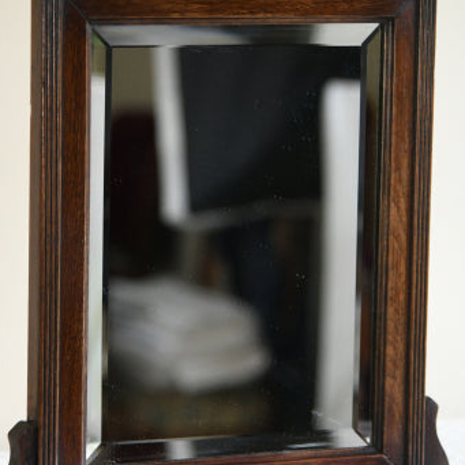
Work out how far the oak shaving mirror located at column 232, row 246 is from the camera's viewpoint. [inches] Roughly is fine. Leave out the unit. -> 55
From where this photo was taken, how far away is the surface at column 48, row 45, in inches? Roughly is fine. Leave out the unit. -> 53
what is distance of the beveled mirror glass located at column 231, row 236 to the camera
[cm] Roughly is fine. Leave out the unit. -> 139
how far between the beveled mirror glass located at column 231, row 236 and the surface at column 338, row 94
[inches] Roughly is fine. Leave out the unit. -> 5
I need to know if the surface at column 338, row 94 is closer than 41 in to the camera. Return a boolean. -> False
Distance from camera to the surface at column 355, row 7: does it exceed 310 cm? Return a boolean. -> False
